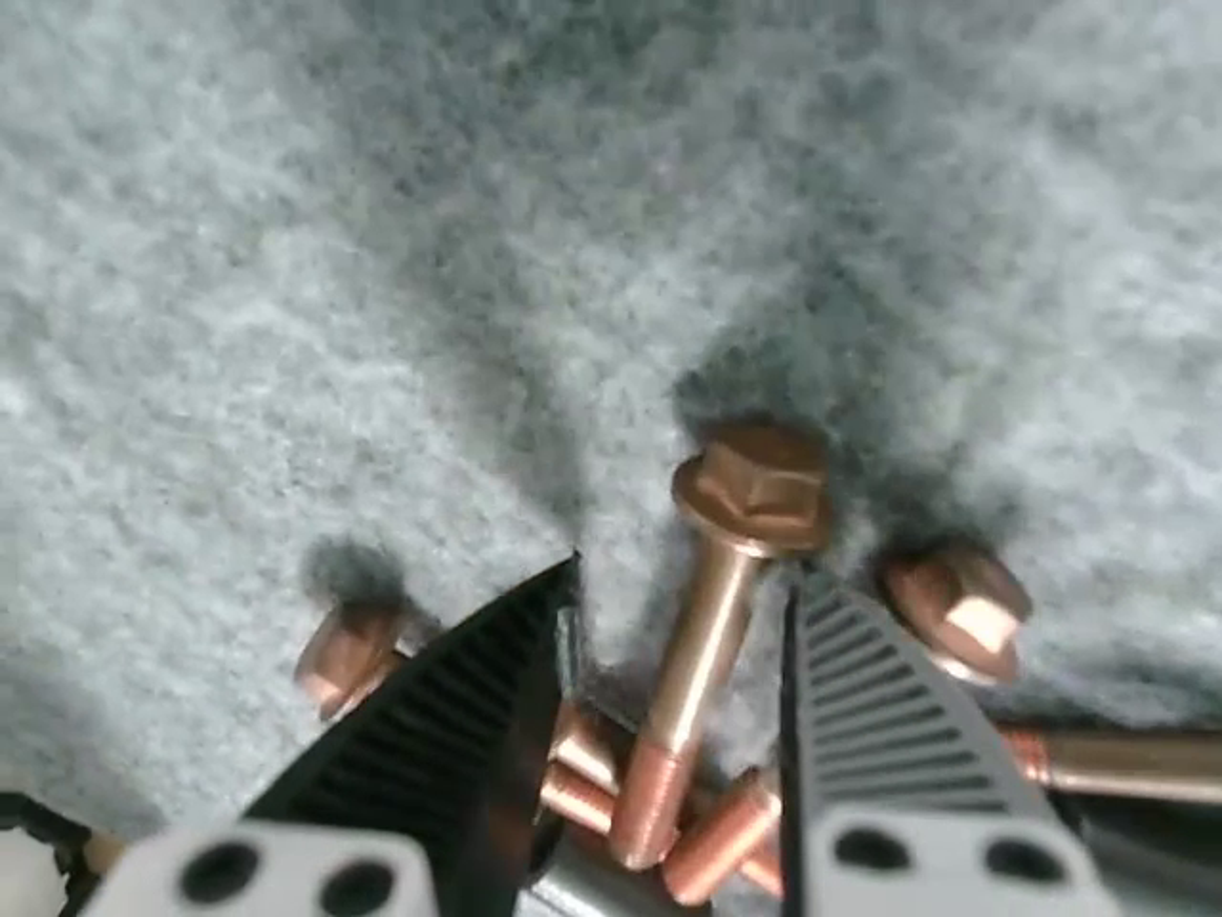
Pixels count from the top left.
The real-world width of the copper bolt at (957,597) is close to 1.8 cm.
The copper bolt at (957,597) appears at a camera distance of 10.3 cm.
